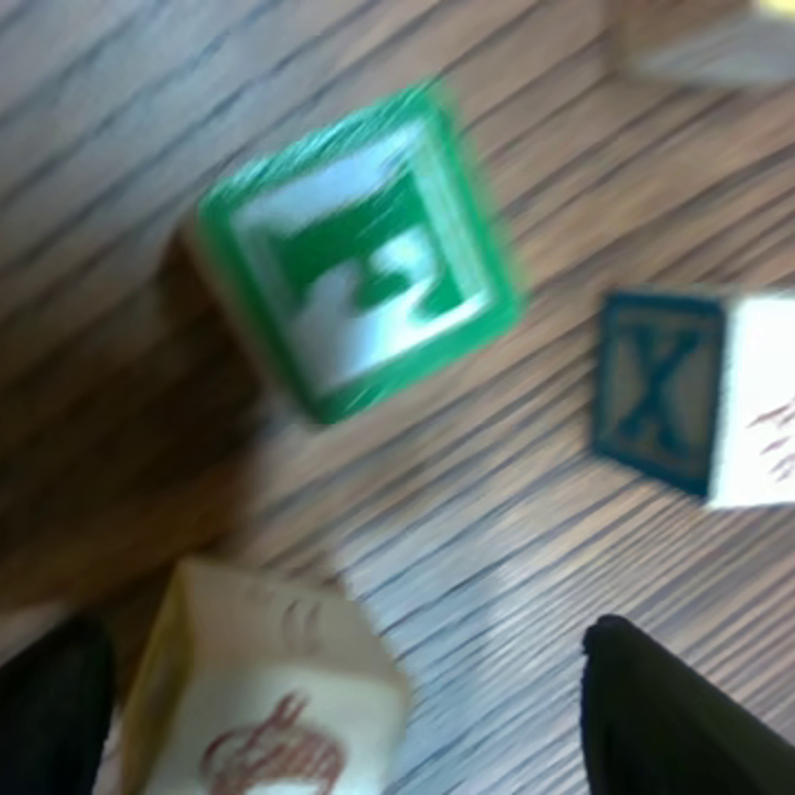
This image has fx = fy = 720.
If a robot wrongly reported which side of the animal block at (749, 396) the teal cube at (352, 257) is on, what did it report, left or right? Right
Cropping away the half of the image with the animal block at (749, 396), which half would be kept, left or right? Left
